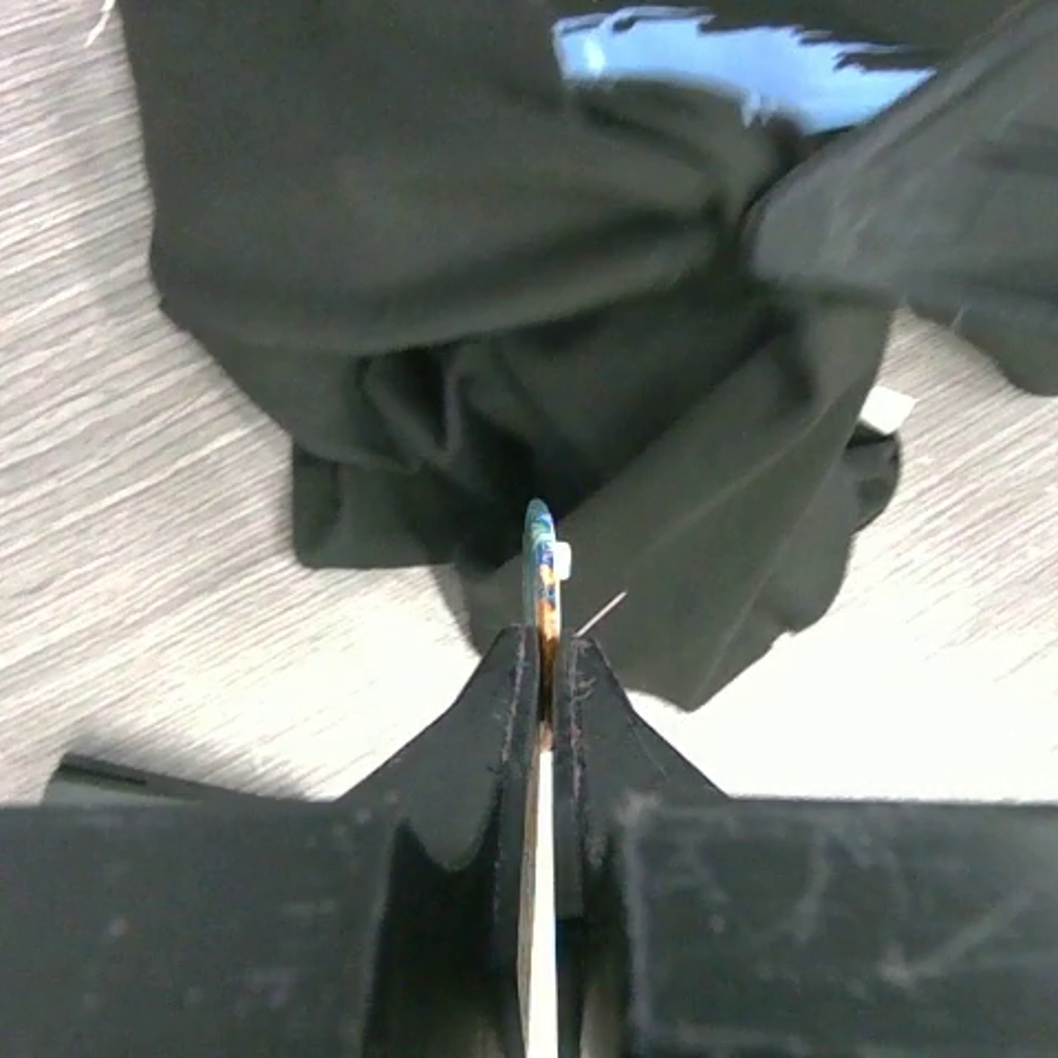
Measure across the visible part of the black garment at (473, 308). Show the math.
Actual size ≈ 23.3 cm
Opposite edges: (146, 160), (888, 497)
Apparent size = √((888 - 146)² + (497 - 160)²) = 815 px
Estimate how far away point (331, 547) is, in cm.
25.8
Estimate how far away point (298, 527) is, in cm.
25.8
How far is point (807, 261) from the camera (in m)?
0.147
